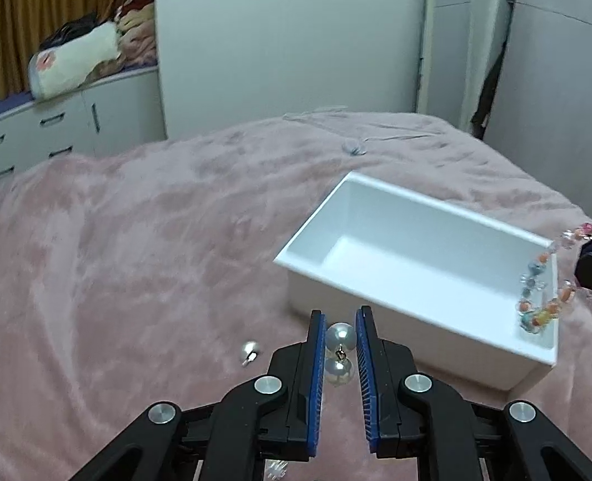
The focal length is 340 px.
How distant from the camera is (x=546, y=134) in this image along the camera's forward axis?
4.530 feet

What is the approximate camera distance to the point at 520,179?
60.4 centimetres

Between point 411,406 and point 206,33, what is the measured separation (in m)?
1.26

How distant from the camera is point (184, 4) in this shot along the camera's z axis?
2.983 feet

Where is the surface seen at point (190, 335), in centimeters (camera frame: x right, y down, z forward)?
(-11.8, 10.4, 35.5)

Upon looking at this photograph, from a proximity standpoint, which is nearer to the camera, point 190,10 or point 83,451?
point 83,451

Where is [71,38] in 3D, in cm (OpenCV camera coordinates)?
(-101.4, -86.0, 105.4)

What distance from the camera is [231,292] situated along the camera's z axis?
41.0 cm

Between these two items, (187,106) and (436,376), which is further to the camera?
(187,106)

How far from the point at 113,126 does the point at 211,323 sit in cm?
137.2

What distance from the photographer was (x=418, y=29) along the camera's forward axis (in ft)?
4.38

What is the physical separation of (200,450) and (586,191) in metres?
1.91

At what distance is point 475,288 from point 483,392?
15.6cm

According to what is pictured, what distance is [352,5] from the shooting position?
1.17 m

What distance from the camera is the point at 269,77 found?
1.24 m

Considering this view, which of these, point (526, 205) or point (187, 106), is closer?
point (526, 205)

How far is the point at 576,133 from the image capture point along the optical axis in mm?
1206
